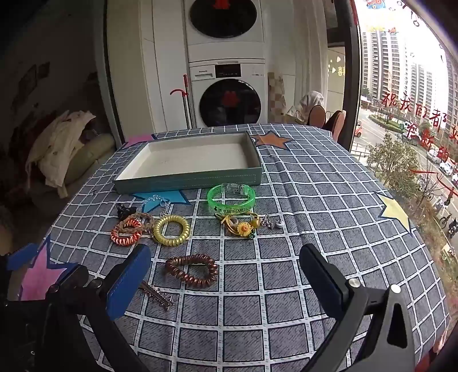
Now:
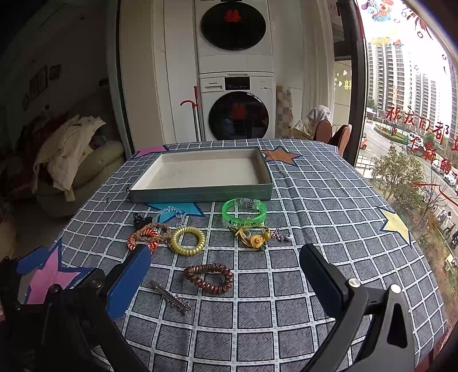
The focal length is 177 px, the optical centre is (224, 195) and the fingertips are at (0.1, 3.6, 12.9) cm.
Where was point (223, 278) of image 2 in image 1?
[207, 270]
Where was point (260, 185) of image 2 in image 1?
[249, 170]
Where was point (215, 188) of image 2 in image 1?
[202, 174]
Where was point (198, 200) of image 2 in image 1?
[184, 187]
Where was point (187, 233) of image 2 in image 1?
[171, 222]
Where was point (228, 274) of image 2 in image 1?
[212, 266]
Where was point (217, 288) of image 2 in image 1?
[201, 281]
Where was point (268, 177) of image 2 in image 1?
[258, 162]
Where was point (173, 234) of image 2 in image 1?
[156, 223]
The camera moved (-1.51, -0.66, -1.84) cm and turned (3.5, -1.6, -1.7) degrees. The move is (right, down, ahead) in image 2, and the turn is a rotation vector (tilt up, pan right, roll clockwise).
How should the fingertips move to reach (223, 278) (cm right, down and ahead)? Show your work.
Match in image 1: (207, 270)
Lens distortion: too large to triangulate
Depth by eye ≈ 20.5 cm
Right of the camera ≈ -0.1 cm
Down from the camera ≈ 10.4 cm
From the fingertips = (right, down, depth) - fingertips = (-0.1, 10.4, 20.5) - (0.1, 3.6, 12.9) = (-0.2, 6.8, 7.6) cm
Would closing now pinch that exact spot? no
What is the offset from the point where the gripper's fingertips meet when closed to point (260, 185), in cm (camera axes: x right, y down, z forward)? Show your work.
Match in image 1: (249, 170)
Lens distortion: small
Corrected for the turn = (249, 170) rotated by (-3.5, 1.6, 1.7) degrees = (254, 182)
Disparity in x = 254 - 260 = -6 px, too small to triangulate
Depth by eye ≈ 31.4 cm
Right of the camera ≈ 6.6 cm
Down from the camera ≈ -1.7 cm
From the fingertips = (right, down, depth) - fingertips = (6.6, -1.7, 31.4) - (0.1, 3.6, 12.9) = (6.5, -5.3, 18.5) cm
Would closing now pinch that exact spot? no
